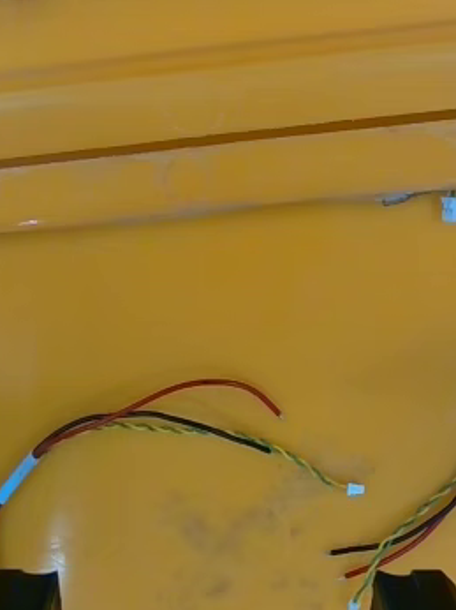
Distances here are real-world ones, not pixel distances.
(1) Distance from the spot at pixel column 398, row 96 to the spot at pixel column 73, row 390? A rough figure will do. Say it as you would aloud.
Solution: Fifteen centimetres.
(2) What's the camera's distance to the spot at pixel column 108, row 402? A rough figure will do. Say it as you would aloud.
Solution: Twenty-five centimetres.
(3) depth from camera for the spot at pixel column 381, row 357
A rough figure will do. Say it as you would aloud.
Solution: Twenty-four centimetres.
(4) What's the z-distance of the spot at pixel column 273, row 265 from the camera? A rough figure will do. Say it as you would aloud.
Solution: Twenty-three centimetres.
(5) The spot at pixel column 398, row 96 or the spot at pixel column 118, row 556, which one's closer?
Solution: The spot at pixel column 398, row 96.
